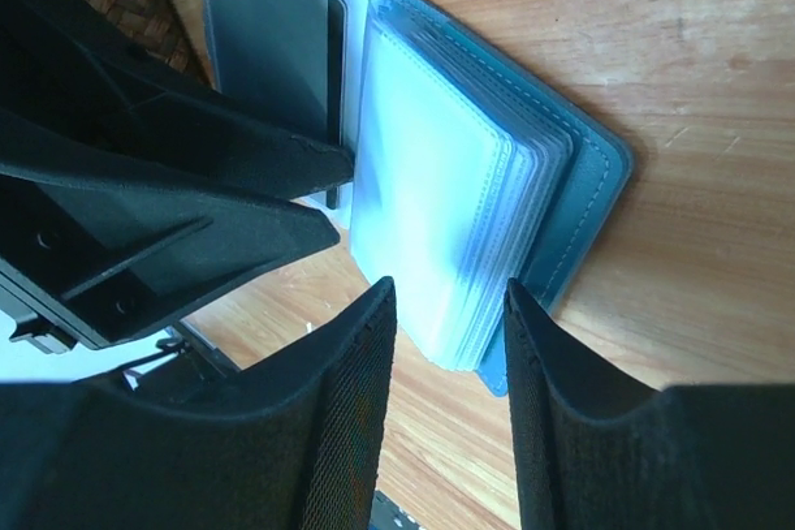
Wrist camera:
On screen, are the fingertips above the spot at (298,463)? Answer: Yes.
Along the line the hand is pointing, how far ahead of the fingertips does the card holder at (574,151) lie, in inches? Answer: Moving straight along its axis, the tool tip reaches the level of the card holder at (574,151) after 0.3 in.
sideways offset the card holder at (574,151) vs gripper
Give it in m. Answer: The arm's lateral step to align the jaws with the card holder at (574,151) is 0.029 m right.
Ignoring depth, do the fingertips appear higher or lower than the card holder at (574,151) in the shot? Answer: In the shot, the fingertips appear lower than the card holder at (574,151).
